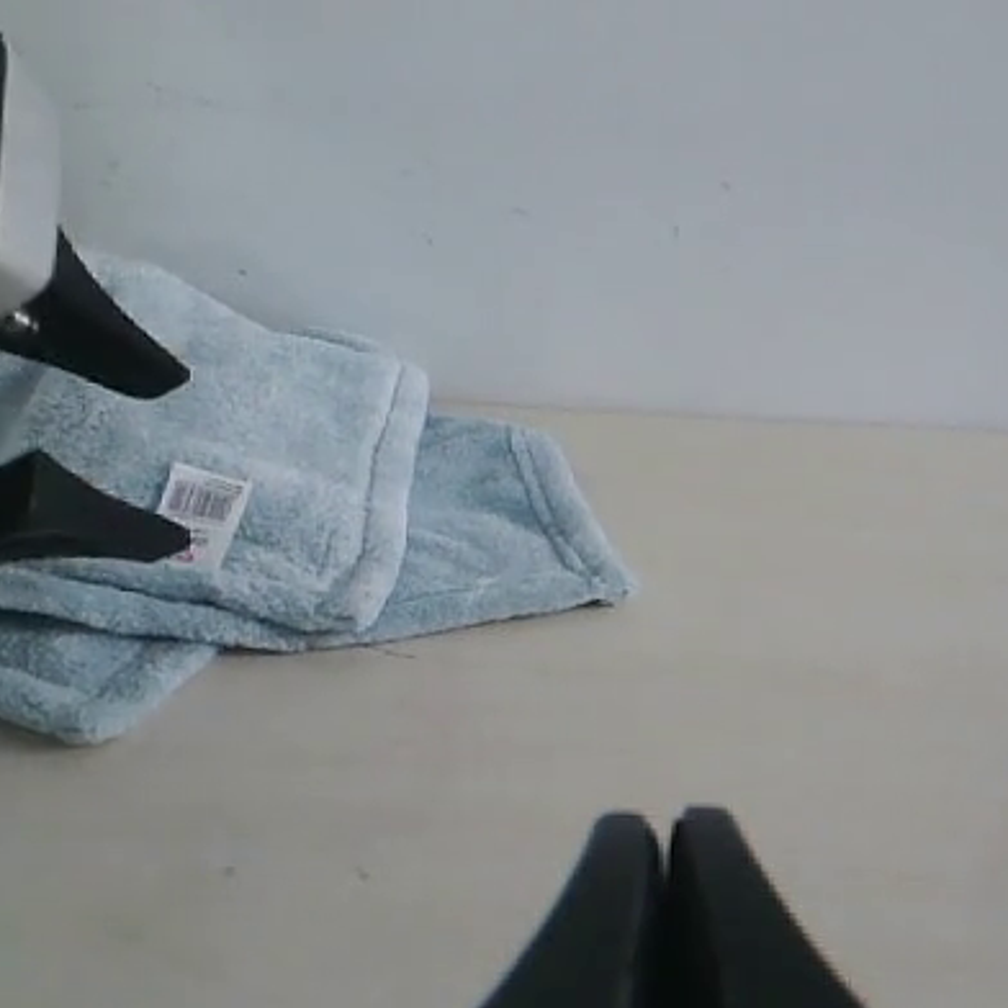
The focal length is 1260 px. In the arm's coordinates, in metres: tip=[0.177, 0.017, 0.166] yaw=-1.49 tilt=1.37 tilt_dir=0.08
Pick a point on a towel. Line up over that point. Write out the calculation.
Towel: at (297, 492)
Where the gripper would land: below the image
Offset right in the image ≈ -0.142 m
Offset up in the image ≈ 0.358 m
Image right, in the arm's axes = (cos(yaw), sin(yaw)) = (cos(-1.49), sin(-1.49)) = (0.081, -0.997)
Image up, in the arm's axes = (-sin(yaw), cos(yaw)) = (0.997, 0.081)
Move = offset right × image right + offset up × image up = -0.142 × (0.081, -0.997) + 0.358 × (0.997, 0.081) = (0.345, 0.171) m
New position = tip + move = (0.177, 0.017) + (0.345, 0.171) = (0.522, 0.188) m
Length of the move = √(0.345² + 0.171²) = 0.385 m
Lined up already (within 0.02 m)? 0.385 ≥ 0.02, so no
